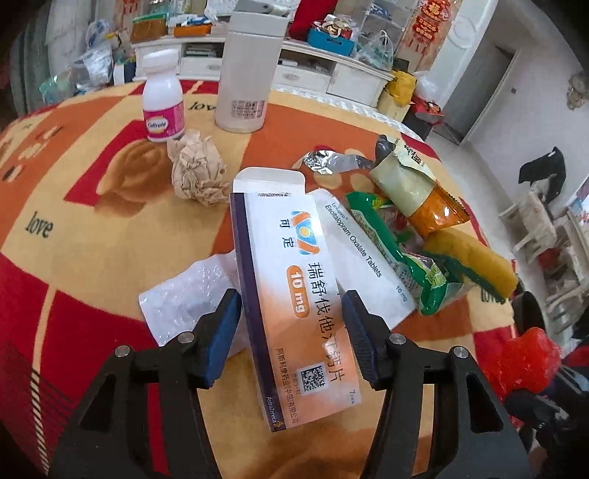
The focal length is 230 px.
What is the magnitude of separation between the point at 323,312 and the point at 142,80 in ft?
6.416

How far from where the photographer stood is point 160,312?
0.119 metres

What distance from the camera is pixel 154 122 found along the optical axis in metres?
0.190

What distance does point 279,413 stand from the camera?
0.089 metres

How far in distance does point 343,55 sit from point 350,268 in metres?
1.638

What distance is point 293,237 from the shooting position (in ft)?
0.408

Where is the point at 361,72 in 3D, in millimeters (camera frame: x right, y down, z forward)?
(484, -1168, 1206)

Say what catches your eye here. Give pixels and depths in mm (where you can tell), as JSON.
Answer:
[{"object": "clear plastic wrapper", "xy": [191, 295]}, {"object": "green snack bag", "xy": [397, 254], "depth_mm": 147}, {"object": "pink-labelled pill bottle", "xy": [162, 102], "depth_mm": 177}, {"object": "tall white flask", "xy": [245, 74], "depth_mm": 191}, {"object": "crumpled brown paper ball", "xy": [197, 169], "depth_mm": 153}, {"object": "orange snack bag", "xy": [416, 188], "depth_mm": 155}]

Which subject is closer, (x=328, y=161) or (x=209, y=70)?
(x=328, y=161)

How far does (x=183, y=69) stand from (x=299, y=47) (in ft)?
2.705

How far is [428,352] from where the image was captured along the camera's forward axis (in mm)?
68

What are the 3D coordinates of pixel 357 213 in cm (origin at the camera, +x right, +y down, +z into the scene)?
(5.0, -2.1, 16.6)

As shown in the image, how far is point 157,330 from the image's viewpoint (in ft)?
0.373

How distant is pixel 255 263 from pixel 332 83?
1661 millimetres

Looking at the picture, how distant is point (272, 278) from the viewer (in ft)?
0.370

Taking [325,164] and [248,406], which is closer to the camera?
[248,406]

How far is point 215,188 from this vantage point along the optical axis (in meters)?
0.162

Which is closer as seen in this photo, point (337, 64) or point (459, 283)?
point (459, 283)
